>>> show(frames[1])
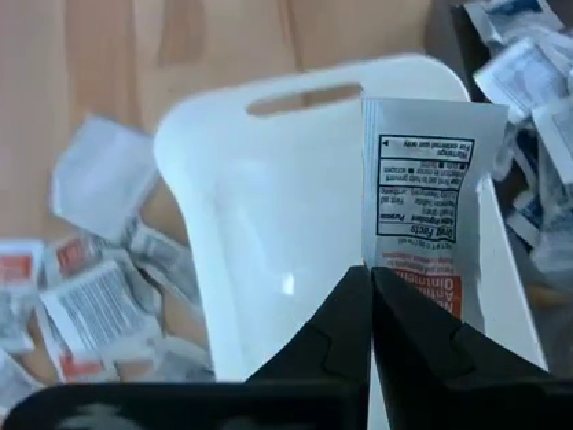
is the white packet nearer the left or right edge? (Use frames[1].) Left.
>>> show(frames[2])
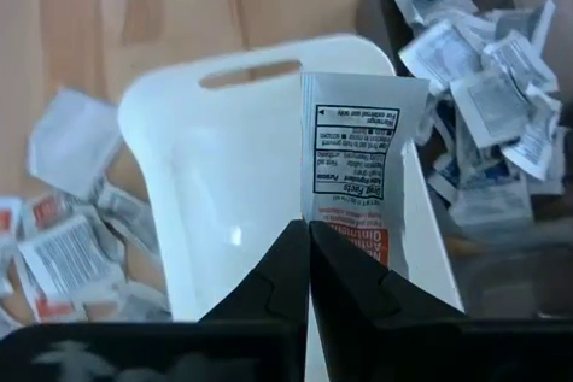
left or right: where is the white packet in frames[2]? Left.
